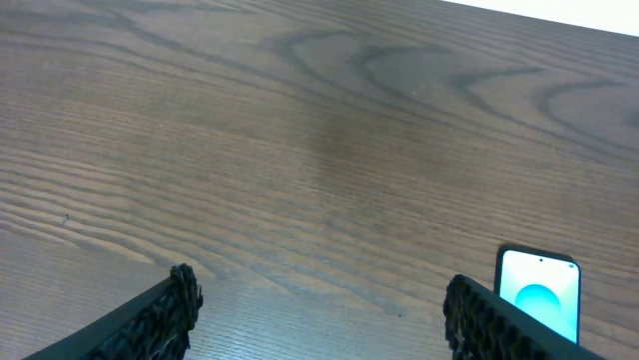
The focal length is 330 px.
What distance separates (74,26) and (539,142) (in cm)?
52.5

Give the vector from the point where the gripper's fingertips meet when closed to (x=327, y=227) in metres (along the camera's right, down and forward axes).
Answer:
(0.007, 0.012, 0.221)

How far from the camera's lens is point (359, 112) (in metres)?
0.343

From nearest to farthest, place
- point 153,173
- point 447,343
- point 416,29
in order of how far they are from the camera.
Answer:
1. point 447,343
2. point 153,173
3. point 416,29

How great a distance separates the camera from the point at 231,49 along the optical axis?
357mm

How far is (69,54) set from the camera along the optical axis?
13.89 inches

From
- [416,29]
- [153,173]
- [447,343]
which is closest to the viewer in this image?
[447,343]

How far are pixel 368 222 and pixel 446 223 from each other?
7.7cm

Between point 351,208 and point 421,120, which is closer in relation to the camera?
point 351,208

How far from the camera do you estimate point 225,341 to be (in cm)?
29.2

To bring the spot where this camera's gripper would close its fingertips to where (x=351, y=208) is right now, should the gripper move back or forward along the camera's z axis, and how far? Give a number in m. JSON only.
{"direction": "forward", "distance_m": 0.225}

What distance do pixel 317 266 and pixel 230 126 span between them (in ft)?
0.549

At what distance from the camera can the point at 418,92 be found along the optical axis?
0.349m

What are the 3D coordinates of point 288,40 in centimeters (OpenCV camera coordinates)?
(-3.8, -15.6, 36.1)

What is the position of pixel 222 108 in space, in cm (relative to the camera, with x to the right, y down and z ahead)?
(-10.5, -7.6, 34.2)

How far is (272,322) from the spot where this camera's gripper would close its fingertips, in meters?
0.227

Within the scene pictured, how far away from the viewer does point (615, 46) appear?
0.366 m

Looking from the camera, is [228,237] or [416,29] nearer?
[228,237]

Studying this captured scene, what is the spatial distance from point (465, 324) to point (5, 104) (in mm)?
465

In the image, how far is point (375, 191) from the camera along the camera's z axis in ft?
1.065

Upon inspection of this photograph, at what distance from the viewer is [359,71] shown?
1.160 ft

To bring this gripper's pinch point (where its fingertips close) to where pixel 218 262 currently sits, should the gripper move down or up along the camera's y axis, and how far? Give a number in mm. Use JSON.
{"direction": "down", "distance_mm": 44}

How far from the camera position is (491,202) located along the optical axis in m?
0.324

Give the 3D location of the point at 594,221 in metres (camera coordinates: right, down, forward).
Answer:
(0.273, 0.041, 0.321)

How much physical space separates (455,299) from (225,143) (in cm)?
28.6

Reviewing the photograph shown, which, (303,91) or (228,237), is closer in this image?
(228,237)

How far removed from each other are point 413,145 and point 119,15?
360 mm
